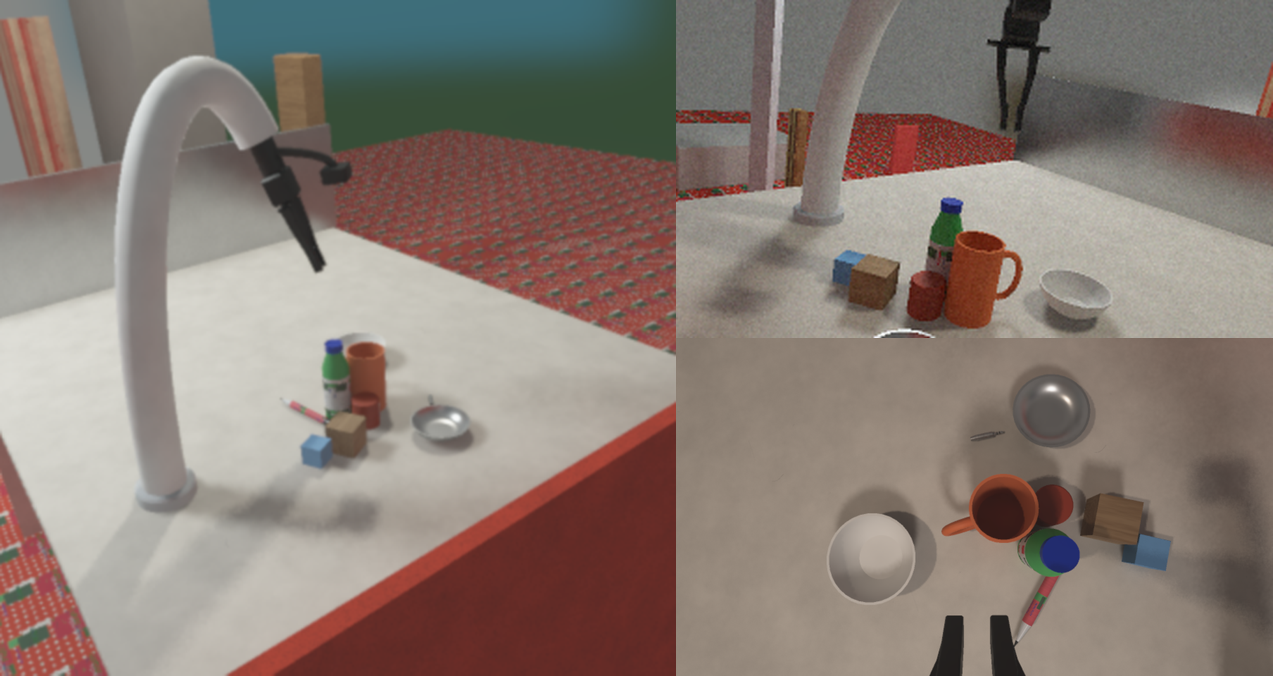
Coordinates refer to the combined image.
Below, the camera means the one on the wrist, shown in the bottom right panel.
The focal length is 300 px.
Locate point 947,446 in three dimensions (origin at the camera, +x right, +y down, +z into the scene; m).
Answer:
(-0.037, -0.081, 0.403)

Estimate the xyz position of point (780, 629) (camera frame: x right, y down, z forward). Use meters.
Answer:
(-0.250, 0.159, 0.387)

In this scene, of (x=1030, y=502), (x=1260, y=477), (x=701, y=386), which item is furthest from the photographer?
(x=701, y=386)

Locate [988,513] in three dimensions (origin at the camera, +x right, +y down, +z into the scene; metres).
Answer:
(0.019, 0.008, 0.386)

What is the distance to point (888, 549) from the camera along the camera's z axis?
1.271 feet

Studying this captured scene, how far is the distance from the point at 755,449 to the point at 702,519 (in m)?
0.12

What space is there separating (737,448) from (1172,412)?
1.953 ft

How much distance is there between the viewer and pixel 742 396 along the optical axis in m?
0.43

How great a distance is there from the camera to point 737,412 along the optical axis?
0.43 meters

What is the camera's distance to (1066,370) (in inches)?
16.01

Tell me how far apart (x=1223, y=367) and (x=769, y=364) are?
62.7cm

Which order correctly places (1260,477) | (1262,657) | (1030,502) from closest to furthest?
(1030,502), (1262,657), (1260,477)

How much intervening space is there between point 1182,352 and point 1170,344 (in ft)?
0.06

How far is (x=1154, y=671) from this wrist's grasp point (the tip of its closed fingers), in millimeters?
335

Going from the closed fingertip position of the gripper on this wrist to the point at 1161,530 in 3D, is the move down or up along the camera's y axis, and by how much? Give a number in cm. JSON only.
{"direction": "up", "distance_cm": 2.7}

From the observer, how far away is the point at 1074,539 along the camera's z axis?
380 millimetres

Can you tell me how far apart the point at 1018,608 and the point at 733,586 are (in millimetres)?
376

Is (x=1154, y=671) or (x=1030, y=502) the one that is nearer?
(x=1030, y=502)

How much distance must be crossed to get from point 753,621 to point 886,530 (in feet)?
0.69

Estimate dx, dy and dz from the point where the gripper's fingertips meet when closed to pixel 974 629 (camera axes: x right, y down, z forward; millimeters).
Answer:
(-1, 97, 235)

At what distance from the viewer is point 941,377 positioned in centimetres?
41.5

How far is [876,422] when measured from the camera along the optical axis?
1.355 feet

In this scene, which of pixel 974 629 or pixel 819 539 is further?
pixel 819 539

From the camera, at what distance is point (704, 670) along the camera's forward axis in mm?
386

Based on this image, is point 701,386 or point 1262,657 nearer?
point 1262,657

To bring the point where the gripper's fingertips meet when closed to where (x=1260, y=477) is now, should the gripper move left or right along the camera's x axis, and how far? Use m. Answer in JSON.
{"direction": "right", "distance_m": 0.360}

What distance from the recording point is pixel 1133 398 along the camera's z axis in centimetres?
39.7
